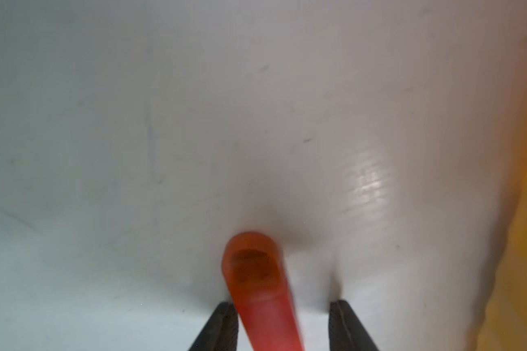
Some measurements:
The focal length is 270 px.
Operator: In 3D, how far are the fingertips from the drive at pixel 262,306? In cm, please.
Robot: 1.5 cm
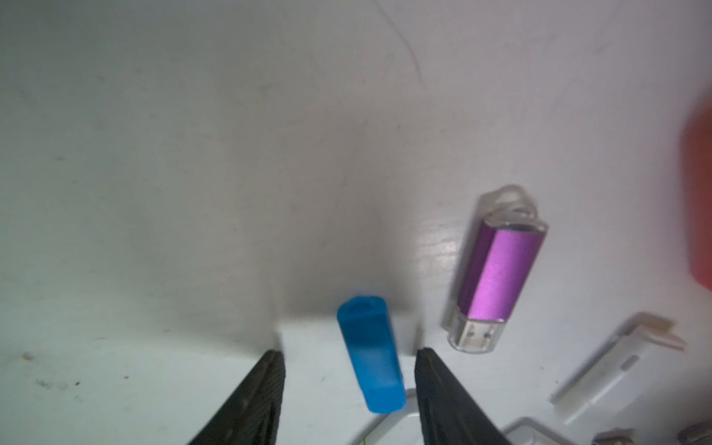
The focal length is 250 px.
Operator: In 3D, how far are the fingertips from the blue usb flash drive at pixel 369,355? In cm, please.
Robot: 0.9 cm
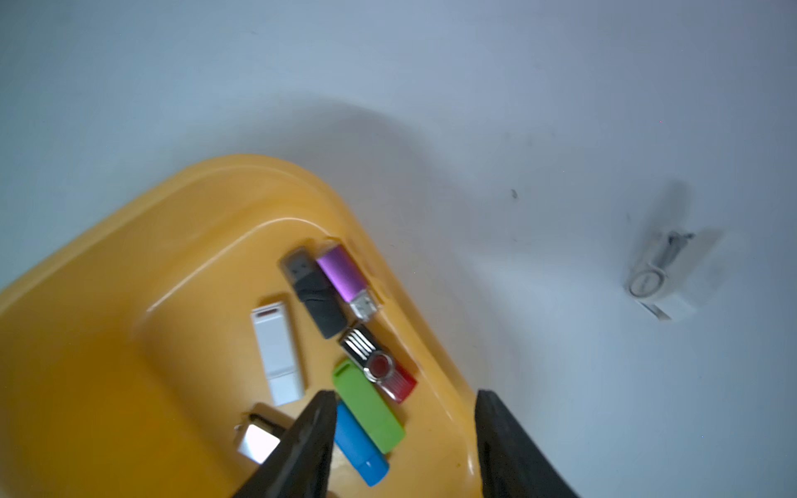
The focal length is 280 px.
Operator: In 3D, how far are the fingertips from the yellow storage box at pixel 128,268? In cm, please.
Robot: 15.7 cm
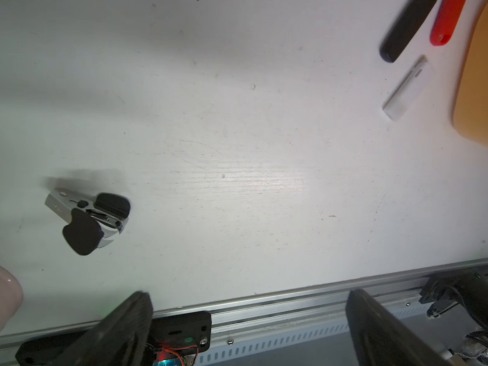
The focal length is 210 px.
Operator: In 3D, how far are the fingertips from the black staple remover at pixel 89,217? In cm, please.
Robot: 12.6 cm
